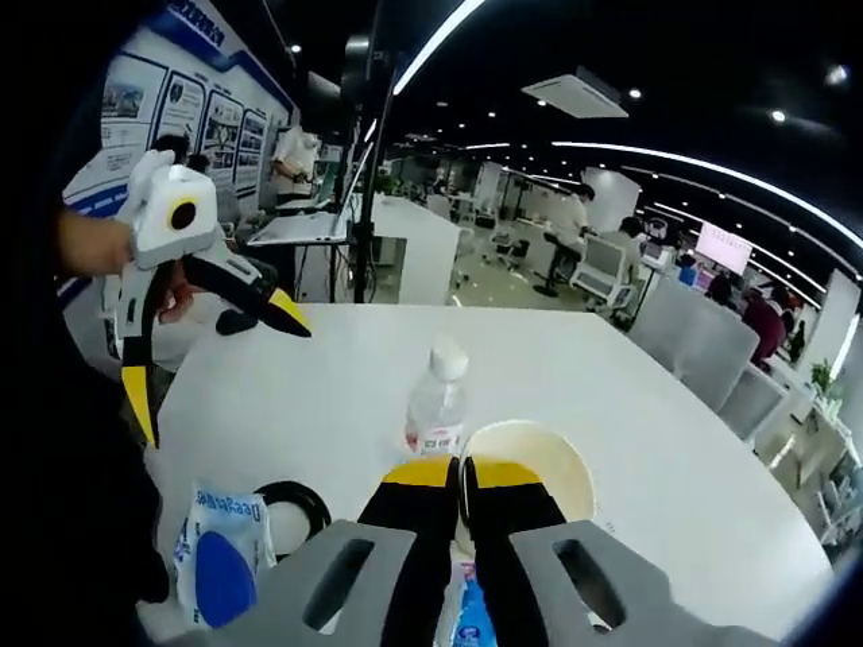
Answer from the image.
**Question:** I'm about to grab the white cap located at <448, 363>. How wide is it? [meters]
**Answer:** About 0.042 m, judging by the image.

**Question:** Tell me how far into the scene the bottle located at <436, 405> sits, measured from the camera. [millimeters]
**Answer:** It's 293 mm away.

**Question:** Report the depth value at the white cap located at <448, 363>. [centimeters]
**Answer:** About 28.9 cm from the camera.

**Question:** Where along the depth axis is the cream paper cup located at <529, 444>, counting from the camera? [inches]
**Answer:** 5.5 in, roughly.

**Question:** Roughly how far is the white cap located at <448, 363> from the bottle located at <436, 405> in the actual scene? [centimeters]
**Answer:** About 4.7 cm.

